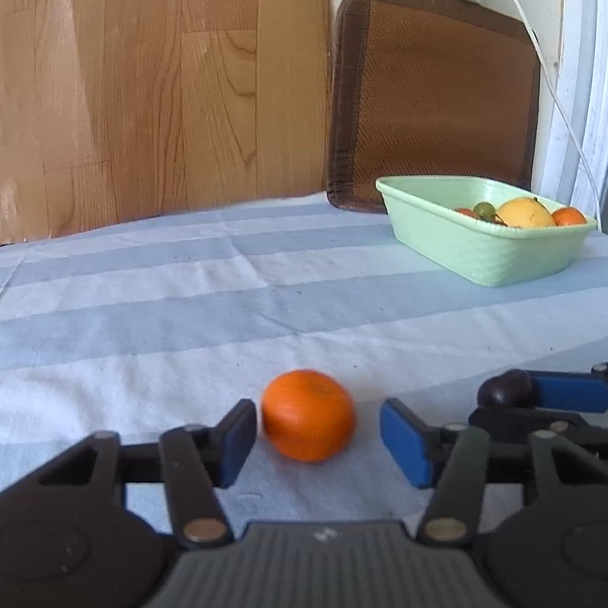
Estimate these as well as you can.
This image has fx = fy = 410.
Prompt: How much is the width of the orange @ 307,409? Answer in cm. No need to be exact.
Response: 3 centimeters

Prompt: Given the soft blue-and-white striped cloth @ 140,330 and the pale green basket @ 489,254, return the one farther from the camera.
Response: the pale green basket

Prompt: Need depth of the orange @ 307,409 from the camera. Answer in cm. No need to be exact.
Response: 14 centimeters

